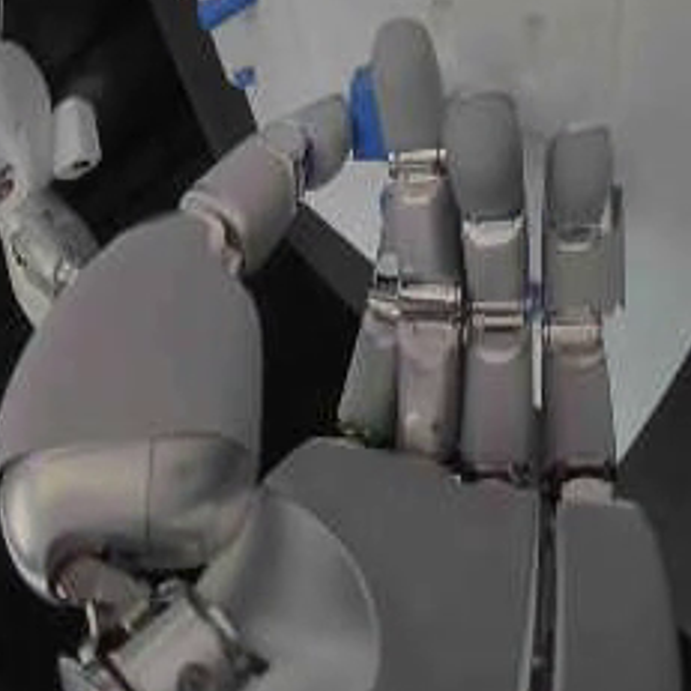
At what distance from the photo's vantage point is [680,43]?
76 millimetres

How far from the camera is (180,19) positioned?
0.418 metres

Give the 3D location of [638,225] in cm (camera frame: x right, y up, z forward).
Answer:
(10.6, 2.8, 12.2)

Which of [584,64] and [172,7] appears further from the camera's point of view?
[172,7]

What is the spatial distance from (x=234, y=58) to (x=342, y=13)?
15.7cm

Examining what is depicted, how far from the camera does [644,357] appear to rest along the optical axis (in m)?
0.155

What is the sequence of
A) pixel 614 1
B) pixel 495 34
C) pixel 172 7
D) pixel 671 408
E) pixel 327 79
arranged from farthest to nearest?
pixel 172 7
pixel 327 79
pixel 671 408
pixel 495 34
pixel 614 1

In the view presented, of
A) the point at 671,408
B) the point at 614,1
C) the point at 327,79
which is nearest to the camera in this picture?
the point at 614,1

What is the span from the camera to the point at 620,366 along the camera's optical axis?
6.75 inches

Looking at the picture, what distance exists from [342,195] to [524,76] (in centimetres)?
20.6

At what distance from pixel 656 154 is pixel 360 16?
0.136 metres

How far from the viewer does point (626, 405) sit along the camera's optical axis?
0.594ft

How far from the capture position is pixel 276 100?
0.272m

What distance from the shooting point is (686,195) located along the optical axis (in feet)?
0.331

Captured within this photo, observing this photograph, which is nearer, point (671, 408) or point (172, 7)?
point (671, 408)

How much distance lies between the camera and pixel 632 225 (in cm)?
12.6

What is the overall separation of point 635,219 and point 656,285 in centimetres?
2.5

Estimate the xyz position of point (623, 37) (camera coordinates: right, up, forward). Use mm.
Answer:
(84, 66, 88)

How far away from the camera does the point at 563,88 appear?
0.108m

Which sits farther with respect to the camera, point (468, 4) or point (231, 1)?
point (231, 1)

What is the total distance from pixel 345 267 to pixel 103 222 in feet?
3.599

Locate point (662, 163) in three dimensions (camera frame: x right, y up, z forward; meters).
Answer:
(0.102, 0.039, 0.101)

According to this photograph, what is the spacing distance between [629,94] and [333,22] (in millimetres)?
147
